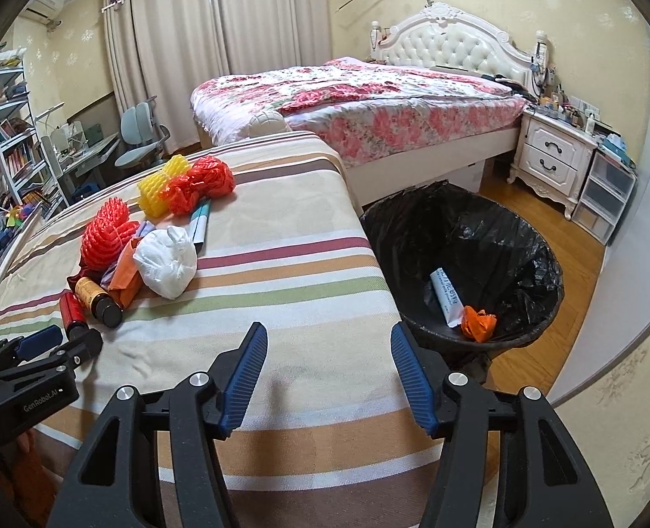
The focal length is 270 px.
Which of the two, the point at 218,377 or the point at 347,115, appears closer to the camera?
the point at 218,377

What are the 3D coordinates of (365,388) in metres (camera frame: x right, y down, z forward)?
(0.020, 0.062, 0.121)

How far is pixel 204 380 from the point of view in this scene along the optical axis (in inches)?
2.76

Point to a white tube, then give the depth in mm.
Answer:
[447, 296], 367 mm

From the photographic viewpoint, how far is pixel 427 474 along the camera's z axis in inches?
3.40

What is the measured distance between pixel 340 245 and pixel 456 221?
0.267m

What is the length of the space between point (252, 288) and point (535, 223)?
62.53 inches

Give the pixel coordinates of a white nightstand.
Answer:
[553,156]

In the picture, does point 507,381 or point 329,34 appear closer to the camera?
point 507,381

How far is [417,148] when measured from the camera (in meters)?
0.882

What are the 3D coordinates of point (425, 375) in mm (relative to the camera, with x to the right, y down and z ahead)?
(33, 37, 78)

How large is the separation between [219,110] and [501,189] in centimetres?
164.1

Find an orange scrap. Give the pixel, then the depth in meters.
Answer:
(480, 324), 0.307 meters

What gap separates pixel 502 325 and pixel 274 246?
31.0cm

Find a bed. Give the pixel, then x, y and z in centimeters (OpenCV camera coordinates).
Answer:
(372,100), at (14.5, -50.3, 70.0)

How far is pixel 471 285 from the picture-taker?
360 millimetres

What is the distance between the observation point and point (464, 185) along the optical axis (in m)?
1.259

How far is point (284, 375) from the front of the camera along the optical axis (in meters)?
0.128

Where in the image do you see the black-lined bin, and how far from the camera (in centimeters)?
(471, 260), 36.0 centimeters

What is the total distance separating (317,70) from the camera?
1827mm

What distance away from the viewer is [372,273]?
0.176 meters

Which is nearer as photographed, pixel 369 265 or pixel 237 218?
pixel 369 265
